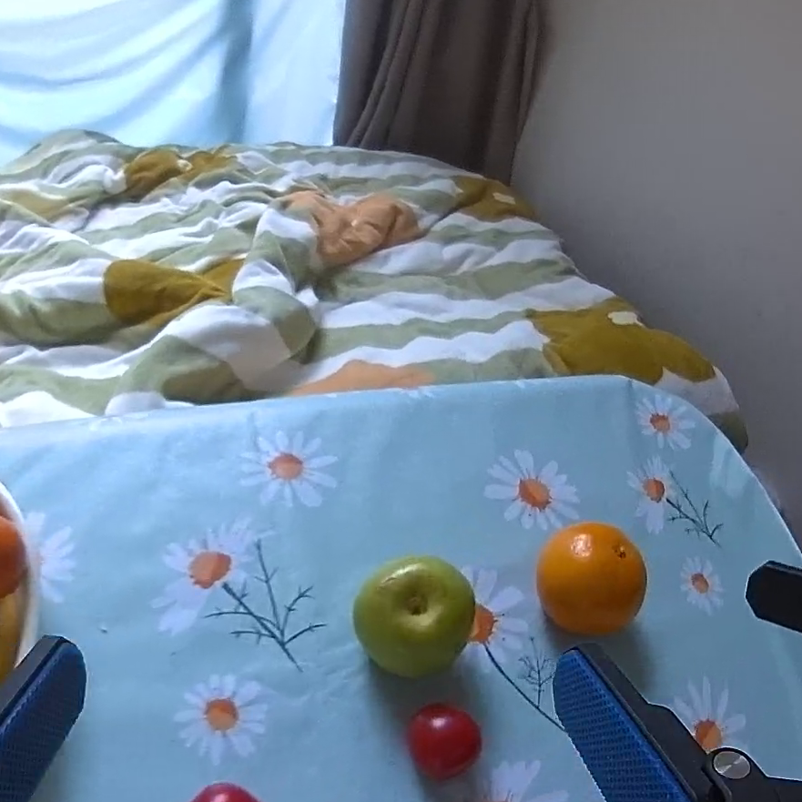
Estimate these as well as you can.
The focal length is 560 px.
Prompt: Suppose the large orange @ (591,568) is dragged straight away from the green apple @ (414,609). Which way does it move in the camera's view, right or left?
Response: Right

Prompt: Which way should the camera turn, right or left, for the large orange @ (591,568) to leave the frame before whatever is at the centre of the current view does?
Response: Left

